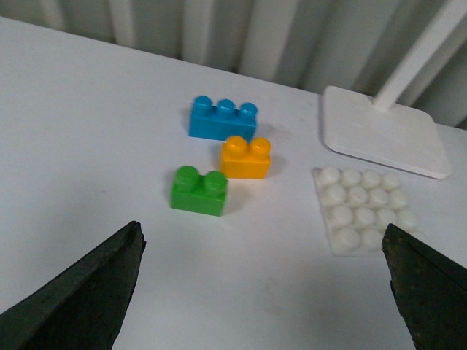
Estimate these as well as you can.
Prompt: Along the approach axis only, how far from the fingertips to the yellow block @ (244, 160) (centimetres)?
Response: approximately 26 cm

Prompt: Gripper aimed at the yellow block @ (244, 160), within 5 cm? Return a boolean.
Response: false

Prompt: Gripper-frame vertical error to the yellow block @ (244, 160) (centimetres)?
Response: 10 cm down

